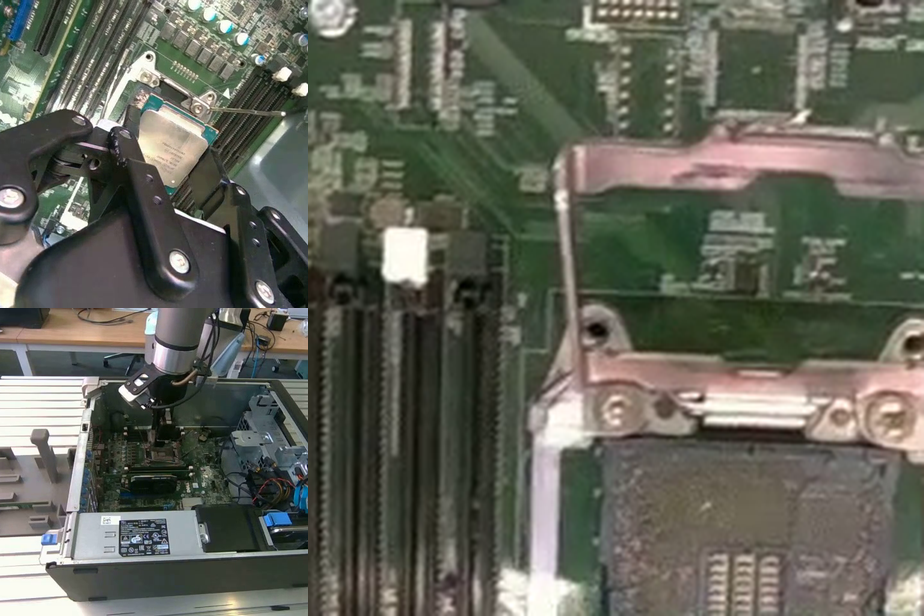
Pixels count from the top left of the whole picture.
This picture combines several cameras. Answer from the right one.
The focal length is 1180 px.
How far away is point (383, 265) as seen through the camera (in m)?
0.199

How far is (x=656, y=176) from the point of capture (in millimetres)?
151

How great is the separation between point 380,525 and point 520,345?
0.041 m

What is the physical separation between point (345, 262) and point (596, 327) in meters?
0.046

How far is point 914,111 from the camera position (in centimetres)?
20.1

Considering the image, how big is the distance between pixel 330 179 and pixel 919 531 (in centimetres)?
12.0

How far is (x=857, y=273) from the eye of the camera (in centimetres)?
20.3

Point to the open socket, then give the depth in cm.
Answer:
[750,522], 20.2 cm

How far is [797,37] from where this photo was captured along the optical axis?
0.202 meters

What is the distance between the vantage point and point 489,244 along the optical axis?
0.191 meters

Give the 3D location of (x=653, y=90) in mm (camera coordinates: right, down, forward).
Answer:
(7, -37, 203)

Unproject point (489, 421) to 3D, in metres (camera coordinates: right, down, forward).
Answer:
(-0.022, 0.020, 0.205)

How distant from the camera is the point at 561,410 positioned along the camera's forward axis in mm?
204

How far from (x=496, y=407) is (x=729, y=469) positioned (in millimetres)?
42

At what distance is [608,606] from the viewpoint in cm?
20.1
